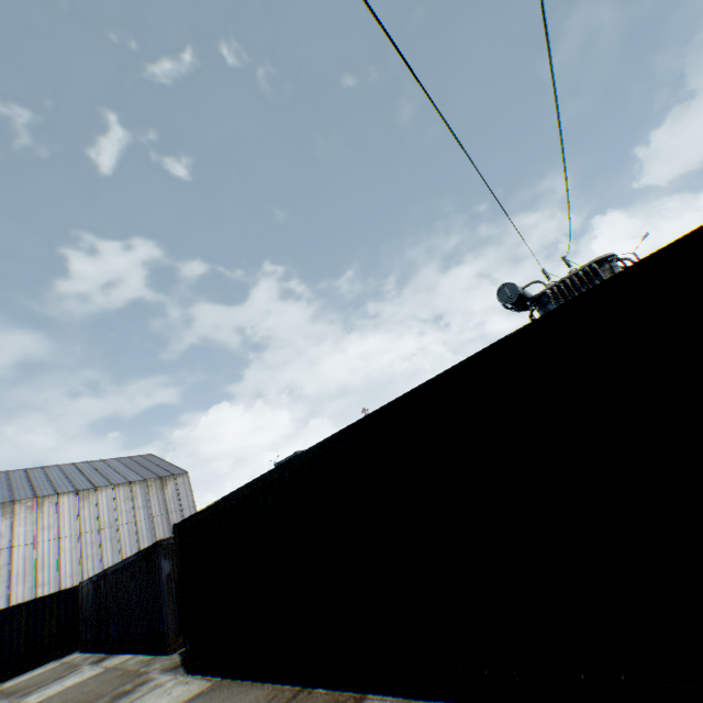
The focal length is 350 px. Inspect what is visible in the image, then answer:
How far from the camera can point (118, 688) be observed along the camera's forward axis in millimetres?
8328

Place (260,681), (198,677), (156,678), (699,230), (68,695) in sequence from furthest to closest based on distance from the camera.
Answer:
(68,695), (156,678), (198,677), (260,681), (699,230)

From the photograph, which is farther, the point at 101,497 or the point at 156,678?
the point at 101,497

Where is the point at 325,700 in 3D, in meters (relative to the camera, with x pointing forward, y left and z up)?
(4.43, 0.33, -4.39)

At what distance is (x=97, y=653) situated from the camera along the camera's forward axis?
14.9 metres

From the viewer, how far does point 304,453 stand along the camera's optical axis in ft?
17.9

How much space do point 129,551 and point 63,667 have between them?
20675 mm

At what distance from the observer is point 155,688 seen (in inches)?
289

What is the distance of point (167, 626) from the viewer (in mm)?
10125

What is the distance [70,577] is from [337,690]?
1425 inches

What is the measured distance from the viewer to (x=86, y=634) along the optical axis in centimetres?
1673

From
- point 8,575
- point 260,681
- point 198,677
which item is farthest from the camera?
point 8,575

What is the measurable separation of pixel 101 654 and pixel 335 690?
15.8 m

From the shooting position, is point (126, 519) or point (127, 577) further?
point (126, 519)

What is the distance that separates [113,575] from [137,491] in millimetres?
25337

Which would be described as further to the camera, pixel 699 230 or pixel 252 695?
pixel 252 695

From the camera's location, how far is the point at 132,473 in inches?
1539

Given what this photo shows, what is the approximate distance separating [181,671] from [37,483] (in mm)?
38729

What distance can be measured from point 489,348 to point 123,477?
45.0 m

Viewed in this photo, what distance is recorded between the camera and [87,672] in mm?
11422

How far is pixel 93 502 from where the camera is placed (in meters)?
33.2

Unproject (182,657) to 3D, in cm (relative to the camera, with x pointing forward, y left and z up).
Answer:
(907, 435, -789)

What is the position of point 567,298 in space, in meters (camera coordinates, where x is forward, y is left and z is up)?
(11.12, -6.83, 1.68)
